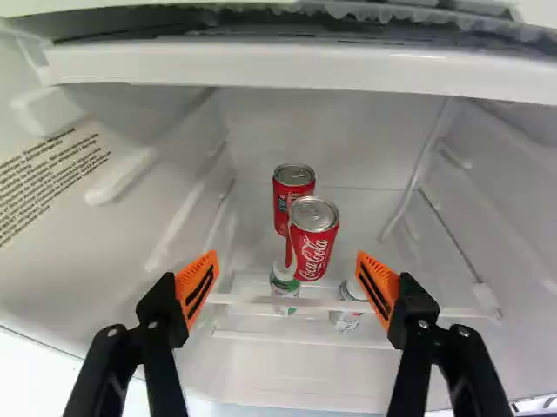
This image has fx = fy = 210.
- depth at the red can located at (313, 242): 21.5 cm
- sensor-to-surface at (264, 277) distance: 49.8 cm
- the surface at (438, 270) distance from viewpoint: 35.1 cm
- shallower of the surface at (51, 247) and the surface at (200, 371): the surface at (51, 247)
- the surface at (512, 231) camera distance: 23.6 cm
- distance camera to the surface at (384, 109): 34.4 cm
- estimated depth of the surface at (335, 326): 38.7 cm
